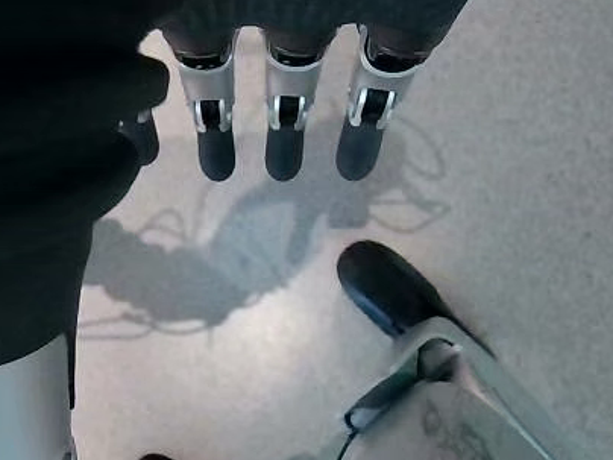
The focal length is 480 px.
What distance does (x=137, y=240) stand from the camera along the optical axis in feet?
1.857

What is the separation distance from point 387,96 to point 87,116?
0.444 feet

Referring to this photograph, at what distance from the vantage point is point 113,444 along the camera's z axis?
1.837 feet

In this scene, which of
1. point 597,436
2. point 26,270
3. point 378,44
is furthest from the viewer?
point 597,436

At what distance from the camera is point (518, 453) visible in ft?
0.437

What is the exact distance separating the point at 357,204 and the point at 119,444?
1.360 feet

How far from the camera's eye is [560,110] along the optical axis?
53.5 cm

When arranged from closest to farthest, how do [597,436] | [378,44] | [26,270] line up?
[26,270] < [378,44] < [597,436]

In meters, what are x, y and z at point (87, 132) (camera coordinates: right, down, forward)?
(-0.030, -0.013, 0.063)

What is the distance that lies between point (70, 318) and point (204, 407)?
0.515 metres

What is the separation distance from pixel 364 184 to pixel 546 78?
19.8 centimetres

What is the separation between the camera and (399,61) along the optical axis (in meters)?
0.144

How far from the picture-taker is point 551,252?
1.746 feet

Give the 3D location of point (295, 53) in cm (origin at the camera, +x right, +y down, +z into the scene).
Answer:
(-0.5, -6.2, 17.8)

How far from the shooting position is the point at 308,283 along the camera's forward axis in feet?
1.800

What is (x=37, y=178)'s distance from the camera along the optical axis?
0.200 feet

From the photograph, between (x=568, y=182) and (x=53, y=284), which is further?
(x=568, y=182)

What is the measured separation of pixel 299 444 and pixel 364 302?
0.182 meters

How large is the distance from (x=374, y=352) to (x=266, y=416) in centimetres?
14.6

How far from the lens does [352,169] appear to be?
0.760 feet

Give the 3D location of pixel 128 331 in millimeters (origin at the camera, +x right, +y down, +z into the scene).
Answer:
(-220, 126, 564)

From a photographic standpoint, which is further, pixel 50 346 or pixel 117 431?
pixel 117 431
